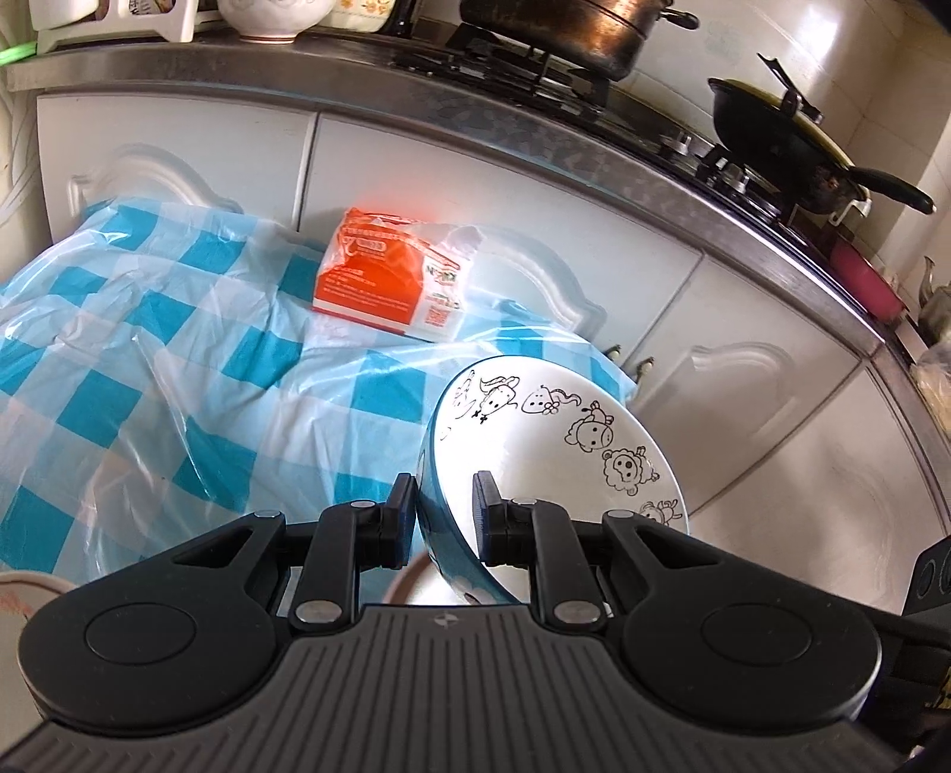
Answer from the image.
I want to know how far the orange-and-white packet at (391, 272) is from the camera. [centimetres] 32.8 centimetres from the camera.
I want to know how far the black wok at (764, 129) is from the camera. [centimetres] 40.3 centimetres from the camera.
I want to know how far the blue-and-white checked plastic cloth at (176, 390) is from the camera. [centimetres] 25.6 centimetres from the camera.
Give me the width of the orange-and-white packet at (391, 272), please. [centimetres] It's about 11.3 centimetres across.
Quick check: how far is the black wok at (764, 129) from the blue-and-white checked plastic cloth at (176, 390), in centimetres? I get 70.2 centimetres.
